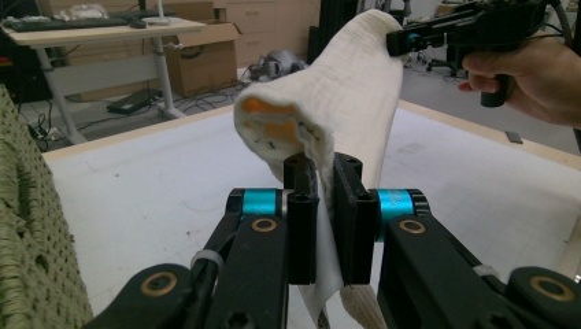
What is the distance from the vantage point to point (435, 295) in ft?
0.175

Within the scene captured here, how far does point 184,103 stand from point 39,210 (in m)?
2.306

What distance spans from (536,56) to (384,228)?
310 millimetres

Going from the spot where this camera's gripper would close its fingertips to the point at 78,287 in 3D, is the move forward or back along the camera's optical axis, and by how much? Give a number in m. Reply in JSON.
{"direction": "forward", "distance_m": 0.111}

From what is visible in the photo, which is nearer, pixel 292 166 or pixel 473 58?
pixel 292 166

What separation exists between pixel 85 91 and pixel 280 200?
201.5 cm

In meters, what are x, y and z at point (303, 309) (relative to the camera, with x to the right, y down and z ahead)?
(0.010, 0.116, 0.237)

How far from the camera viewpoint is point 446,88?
2.913 m

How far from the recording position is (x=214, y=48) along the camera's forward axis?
8.008 ft

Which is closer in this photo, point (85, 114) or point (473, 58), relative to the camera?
point (473, 58)

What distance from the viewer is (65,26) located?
4.263 ft

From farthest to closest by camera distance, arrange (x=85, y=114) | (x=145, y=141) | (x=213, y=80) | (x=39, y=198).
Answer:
(x=213, y=80), (x=85, y=114), (x=145, y=141), (x=39, y=198)

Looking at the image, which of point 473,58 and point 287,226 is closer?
point 287,226

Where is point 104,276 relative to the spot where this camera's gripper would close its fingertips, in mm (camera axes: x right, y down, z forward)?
(-171, 90, 143)

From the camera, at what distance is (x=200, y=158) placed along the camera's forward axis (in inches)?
16.78

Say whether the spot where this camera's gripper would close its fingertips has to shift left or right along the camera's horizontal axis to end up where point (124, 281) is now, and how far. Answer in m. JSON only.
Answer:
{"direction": "left", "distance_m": 0.152}

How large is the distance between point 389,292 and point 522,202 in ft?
1.286

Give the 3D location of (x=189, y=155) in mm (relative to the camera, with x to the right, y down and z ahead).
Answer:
(-146, -13, 430)

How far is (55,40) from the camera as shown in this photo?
1.155 metres

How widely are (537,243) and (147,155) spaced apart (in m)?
0.488

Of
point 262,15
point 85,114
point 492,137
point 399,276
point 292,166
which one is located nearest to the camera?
point 399,276

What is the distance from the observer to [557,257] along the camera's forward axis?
11.50 inches

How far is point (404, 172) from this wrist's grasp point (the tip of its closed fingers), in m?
0.333

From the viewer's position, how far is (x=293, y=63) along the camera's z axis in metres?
2.661

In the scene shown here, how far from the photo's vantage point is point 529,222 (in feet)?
1.092

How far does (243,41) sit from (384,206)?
3.177m

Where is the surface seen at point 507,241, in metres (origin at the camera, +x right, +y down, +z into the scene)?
(0.226, 0.081, 0.307)
